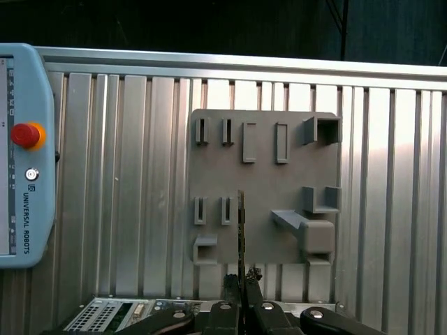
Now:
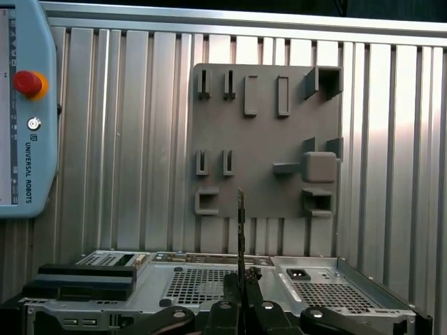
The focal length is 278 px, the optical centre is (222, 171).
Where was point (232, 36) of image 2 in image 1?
[230, 80]
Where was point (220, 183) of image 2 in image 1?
[218, 230]
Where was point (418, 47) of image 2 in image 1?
[417, 90]
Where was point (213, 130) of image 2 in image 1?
[211, 176]
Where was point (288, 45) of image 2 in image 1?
[287, 87]
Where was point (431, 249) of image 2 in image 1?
[430, 293]
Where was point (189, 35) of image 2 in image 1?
[188, 80]
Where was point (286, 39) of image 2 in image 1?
[284, 83]
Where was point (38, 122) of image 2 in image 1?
[36, 172]
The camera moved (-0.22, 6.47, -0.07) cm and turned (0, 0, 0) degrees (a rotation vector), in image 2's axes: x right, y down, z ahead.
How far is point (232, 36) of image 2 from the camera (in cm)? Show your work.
Same point in image 1: (230, 80)
Lens distortion: small
Corrected for the turn = (230, 80) rotated by (0, 0, 0) degrees = (230, 80)
Disparity in y = 80 - 36 = 44 px
Pixels from centre = 80 - 171 = -91 px
Depth = (focal length · move down - pixels from centre · move ahead) / disparity = (278 · 6.47 - (-91) · (-0.07)) / 44 = (1798.66 - 6.37) / 44 = 1792.29 / 44 = 40.7 cm
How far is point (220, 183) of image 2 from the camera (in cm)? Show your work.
Same point in image 1: (218, 230)
Lens distortion: small
Corrected for the turn = (218, 230) rotated by (0, 0, 0) degrees = (218, 230)
Disparity in y = 230 - 183 = 47 px
Pixels from centre = 230 - 171 = 59 px
Depth = (focal length · move down - pixels from centre · move ahead) / disparity = (278 · 6.47 - 59 · (-0.07)) / 47 = (1798.66 - (-4.13)) / 47 = 1802.79 / 47 = 38.4 cm
